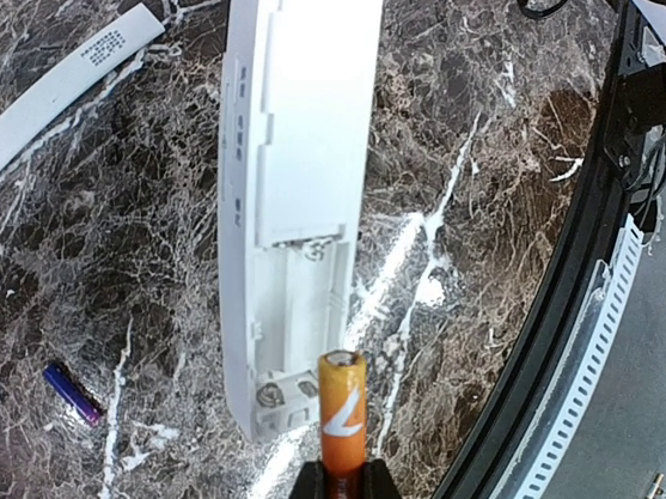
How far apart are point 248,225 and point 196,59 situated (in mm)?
193

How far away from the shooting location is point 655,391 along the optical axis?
1.189ft

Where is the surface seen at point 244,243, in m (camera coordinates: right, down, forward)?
(-0.018, -0.001, 0.083)

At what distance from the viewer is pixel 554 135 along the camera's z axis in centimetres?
31.5

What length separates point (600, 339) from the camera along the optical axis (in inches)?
12.75

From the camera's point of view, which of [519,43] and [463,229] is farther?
[519,43]

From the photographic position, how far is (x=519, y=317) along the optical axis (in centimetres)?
29.2

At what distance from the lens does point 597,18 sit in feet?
1.183

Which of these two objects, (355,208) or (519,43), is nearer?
(355,208)

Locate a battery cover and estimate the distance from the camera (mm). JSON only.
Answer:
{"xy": [65, 90], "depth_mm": 195}

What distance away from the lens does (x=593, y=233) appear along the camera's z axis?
32.7cm

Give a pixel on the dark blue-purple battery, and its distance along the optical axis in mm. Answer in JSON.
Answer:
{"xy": [74, 394], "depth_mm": 187}

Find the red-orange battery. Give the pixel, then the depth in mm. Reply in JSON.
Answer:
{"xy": [342, 425], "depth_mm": 81}

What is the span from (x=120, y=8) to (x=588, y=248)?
41.5 cm

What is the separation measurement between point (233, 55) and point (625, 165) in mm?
408

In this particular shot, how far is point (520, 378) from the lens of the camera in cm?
29.2

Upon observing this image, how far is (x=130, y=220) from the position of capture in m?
0.210

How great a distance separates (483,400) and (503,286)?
87 millimetres

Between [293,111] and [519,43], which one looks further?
[519,43]

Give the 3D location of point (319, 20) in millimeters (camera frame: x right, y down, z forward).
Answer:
(-3, -45, 72)
